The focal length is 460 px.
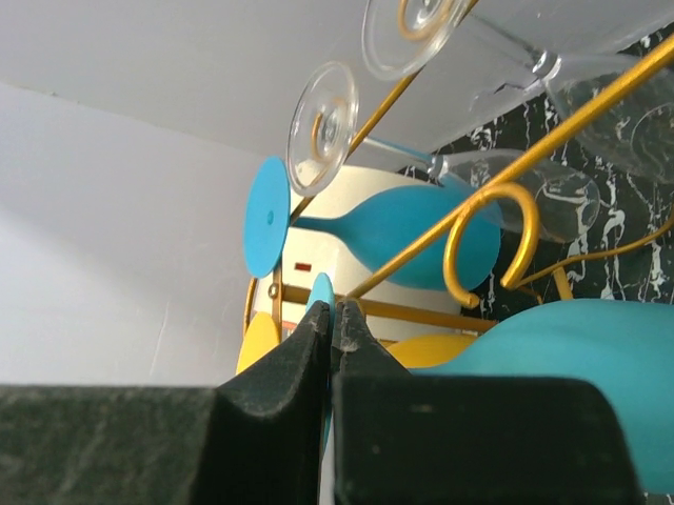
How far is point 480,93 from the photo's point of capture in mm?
574

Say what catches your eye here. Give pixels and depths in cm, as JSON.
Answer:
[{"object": "rack", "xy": [533, 224], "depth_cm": 10.7}]

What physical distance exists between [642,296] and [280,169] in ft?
1.125

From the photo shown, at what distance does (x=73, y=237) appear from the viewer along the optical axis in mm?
625

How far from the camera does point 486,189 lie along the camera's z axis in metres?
0.126

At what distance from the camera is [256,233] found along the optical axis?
0.301 meters

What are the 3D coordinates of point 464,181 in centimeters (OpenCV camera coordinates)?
(7.8, -4.3, 27.4)

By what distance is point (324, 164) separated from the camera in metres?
0.229

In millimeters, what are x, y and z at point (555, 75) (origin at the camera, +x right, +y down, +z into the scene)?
(103, -84, 211)

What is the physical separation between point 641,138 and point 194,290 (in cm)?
59.4

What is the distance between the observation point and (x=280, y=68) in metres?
0.570

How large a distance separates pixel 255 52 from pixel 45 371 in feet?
1.551

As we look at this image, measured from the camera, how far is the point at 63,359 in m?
0.593

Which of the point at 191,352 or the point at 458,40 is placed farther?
the point at 191,352

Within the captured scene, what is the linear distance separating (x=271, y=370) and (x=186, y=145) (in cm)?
70.2

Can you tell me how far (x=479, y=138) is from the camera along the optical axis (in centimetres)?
61.4

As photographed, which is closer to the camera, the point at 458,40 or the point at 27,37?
the point at 458,40
